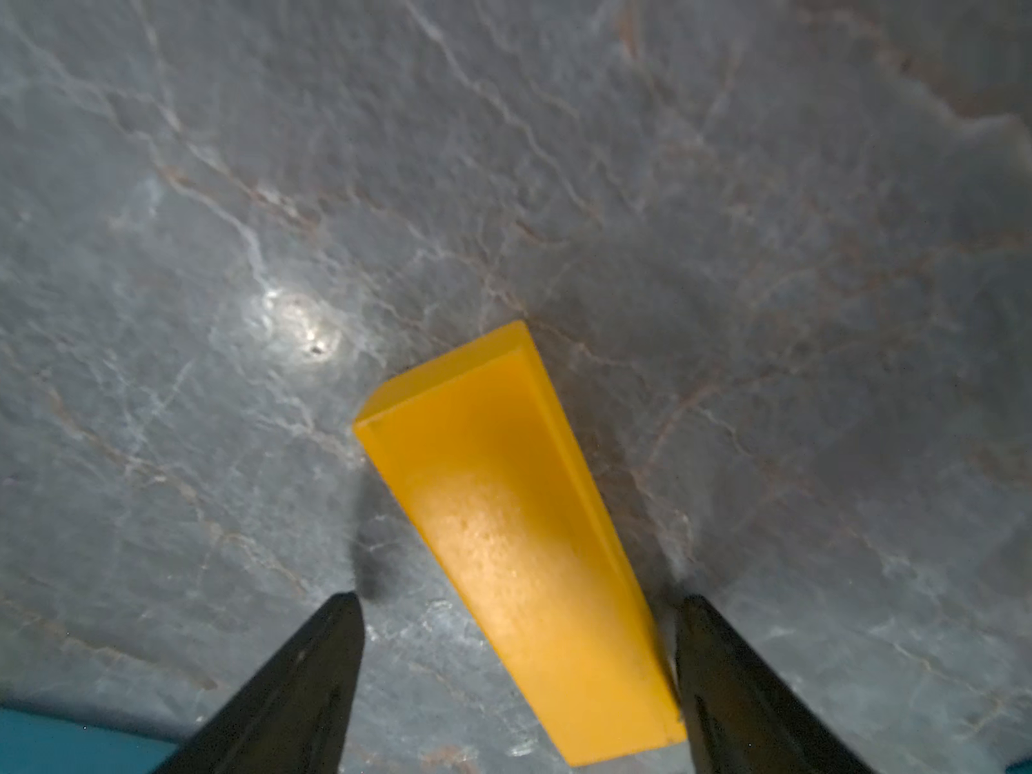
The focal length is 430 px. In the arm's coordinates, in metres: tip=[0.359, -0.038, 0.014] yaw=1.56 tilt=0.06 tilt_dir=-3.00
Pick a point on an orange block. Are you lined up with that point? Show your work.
Orange block: at (463, 431)
Going straight down, the gripper lands at: (513, 619)
Offset right in the picture ≈ -0.007 m
Offset up in the picture ≈ 0.050 m
Picture right, in the arm's axes = (cos(yaw), sin(yaw)) = (cos(1.56), sin(1.56)) = (0.011, 1.000)
Picture up, in the arm's axes = (-sin(yaw), cos(yaw)) = (-1.000, 0.011)
Move = offset right × picture right + offset up × picture up = -0.007 × (0.011, 1.000) + 0.050 × (-1.000, 0.011) = (-0.050, -0.006) m
Target = tip + move = (0.359, -0.038) + (-0.050, -0.006) = (0.309, -0.044) m
Distance to move = √((-0.050)² + (-0.006)²) = 0.050 m
Lined up (within 0.02 m)? 0.050 ≥ 0.02, so no
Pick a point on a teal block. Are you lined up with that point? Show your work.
Teal block: at (15, 743)
Going straight down, the gripper lands at: (513, 619)
Offset right in the picture ≈ -0.135 m
Offset up in the picture ≈ -0.048 m
Picture right, in the arm's axes = (cos(yaw), sin(yaw)) = (cos(1.56), sin(1.56)) = (0.011, 1.000)
Picture up, in the arm's axes = (-sin(yaw), cos(yaw)) = (-1.000, 0.011)
Move = offset right × picture right + offset up × picture up = -0.135 × (0.011, 1.000) + (-0.048) × (-1.000, 0.011) = (0.047, -0.136) m
Target = tip + move = (0.359, -0.038) + (0.047, -0.136) = (0.406, -0.174) m
Distance to move = √(0.047² + (-0.136)²) = 0.144 m
Lined up (within 0.02 m)? 0.144 ≥ 0.02, so no
